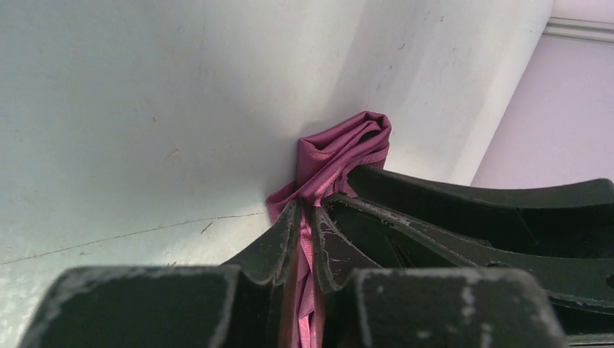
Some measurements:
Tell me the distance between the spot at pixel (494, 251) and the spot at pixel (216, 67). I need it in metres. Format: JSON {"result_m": 0.126}
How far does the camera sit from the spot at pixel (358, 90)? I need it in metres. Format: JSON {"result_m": 0.174}
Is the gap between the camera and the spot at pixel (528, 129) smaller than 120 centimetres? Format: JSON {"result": true}
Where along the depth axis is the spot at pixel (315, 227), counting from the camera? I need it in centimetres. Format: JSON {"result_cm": 11.3}
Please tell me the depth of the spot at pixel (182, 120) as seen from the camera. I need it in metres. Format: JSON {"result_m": 0.099}
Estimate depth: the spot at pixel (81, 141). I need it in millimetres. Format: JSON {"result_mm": 79}
